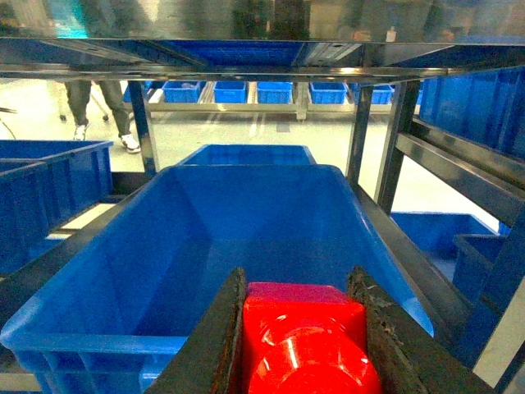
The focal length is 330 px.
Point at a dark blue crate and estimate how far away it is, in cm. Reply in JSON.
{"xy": [119, 311], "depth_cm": 39.8}
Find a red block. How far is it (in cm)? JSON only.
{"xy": [303, 330], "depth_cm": 7.3}
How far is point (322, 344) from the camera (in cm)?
6.9
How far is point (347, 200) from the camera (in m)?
0.496
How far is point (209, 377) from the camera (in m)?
0.060
